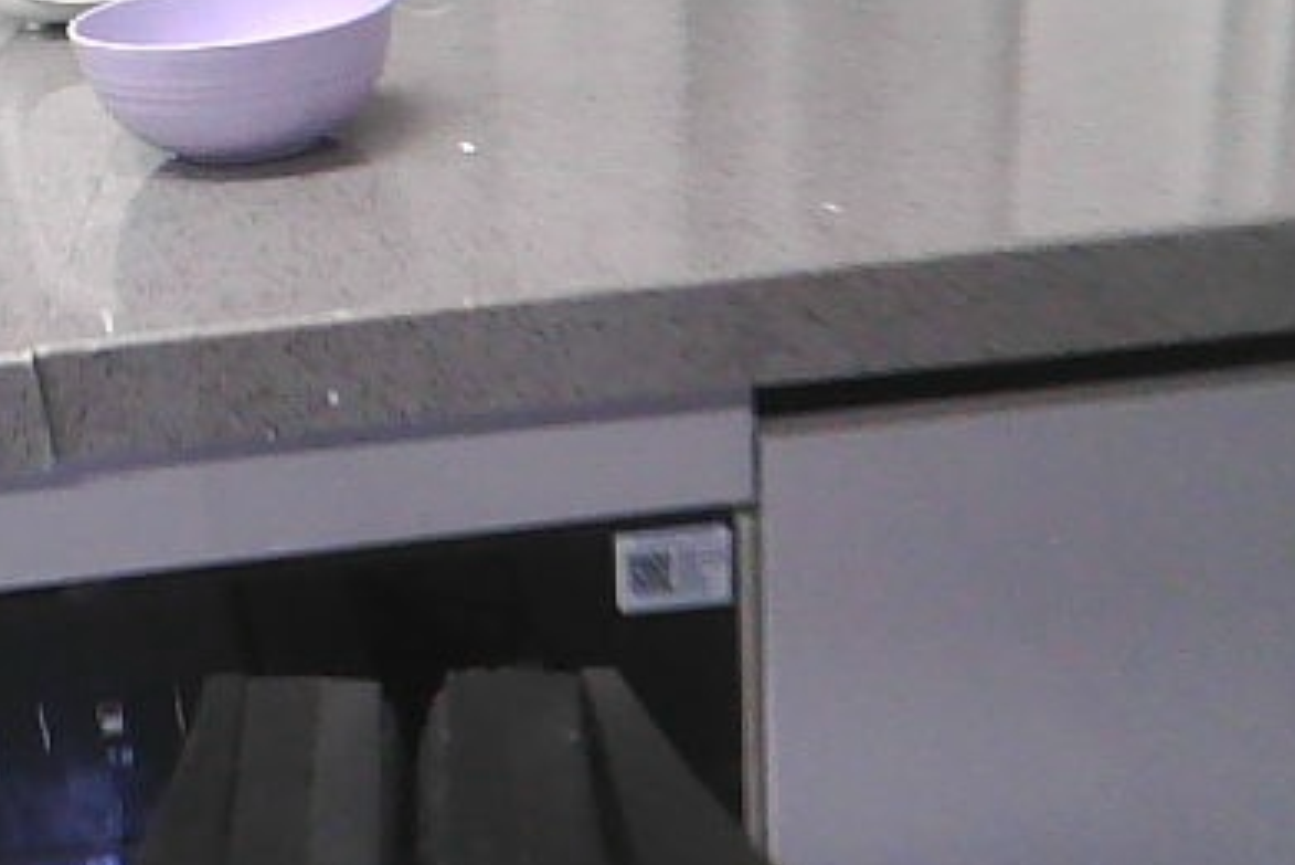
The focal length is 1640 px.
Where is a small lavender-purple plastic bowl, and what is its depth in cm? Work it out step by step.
Location: (230, 71)
Edges: (81, 67), (379, 67)
Size in the image = 379 - 81 = 298 px
True size ≈ 11.8 cm
Depth = focal length · true size / size in the image = 1640 · 11.8 / 298 = 64.9 cm
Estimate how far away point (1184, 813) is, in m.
0.613
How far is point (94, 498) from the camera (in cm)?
54.0
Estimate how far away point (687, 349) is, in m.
0.521
